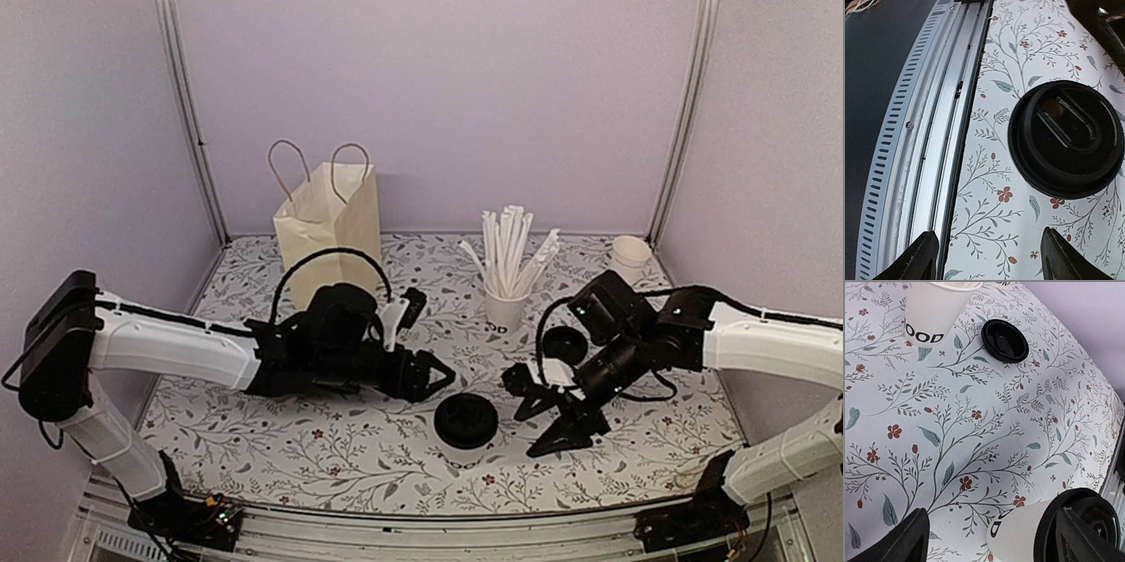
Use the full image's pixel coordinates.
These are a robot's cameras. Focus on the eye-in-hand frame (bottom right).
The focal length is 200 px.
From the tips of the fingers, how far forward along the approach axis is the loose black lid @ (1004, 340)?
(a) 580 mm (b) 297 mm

b

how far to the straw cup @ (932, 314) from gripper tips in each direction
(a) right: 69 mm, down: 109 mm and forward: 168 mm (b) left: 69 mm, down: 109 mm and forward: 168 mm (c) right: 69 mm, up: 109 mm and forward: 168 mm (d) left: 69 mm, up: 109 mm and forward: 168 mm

d

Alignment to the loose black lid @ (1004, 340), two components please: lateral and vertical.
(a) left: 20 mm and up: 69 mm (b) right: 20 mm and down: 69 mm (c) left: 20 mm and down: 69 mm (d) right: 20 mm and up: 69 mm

d

